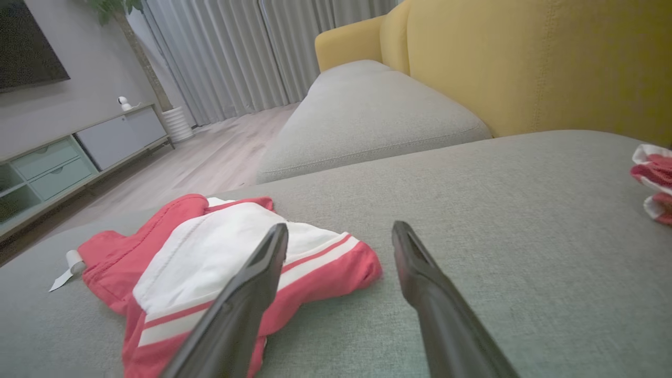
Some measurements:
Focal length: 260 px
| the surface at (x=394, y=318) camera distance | 0.17 metres |
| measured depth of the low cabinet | 1.70 metres |
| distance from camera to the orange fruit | not in this picture |
